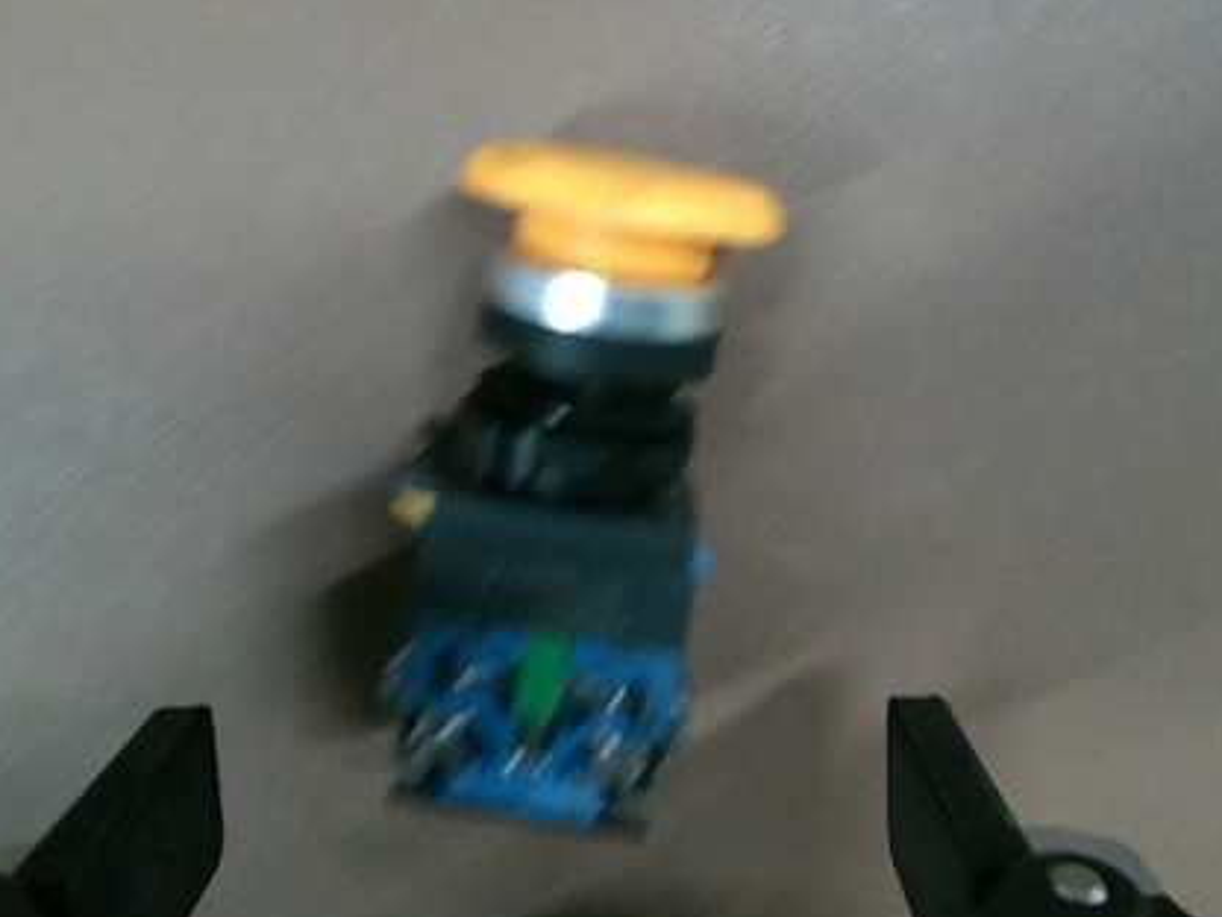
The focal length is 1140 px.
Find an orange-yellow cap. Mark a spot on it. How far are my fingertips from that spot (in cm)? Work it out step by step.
Where the fingertips would meet: at (554, 721), depth ≈ 16.4 cm
Orange-yellow cap: at (644, 221), depth ≈ 13.3 cm
Ahead = object depth - fingertip depth = 13.3 - 16.4 = -3.1 cm
Right of the fingertips ≈ 1.3 cm
Down from the fingertips ≈ -7.0 cm
Straight-line distance = sqrt(ahead^2 + right^2 + down^2) = sqrt((-3.1)^2 + 1.3^2 + (-7.0)^2) = 7.8 cm
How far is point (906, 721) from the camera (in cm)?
14.0
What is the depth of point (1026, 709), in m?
0.17
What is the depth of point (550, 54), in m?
0.16
